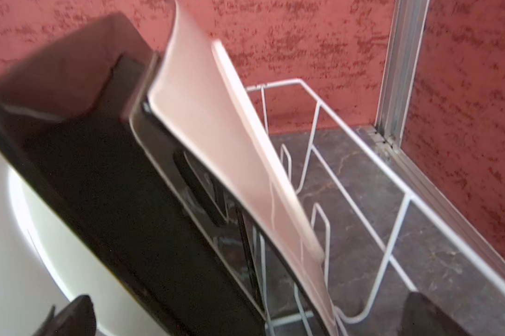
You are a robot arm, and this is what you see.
Query: Euclidean distance, fingertips → the square plates @ [116, 178]?
Result: 5.9cm
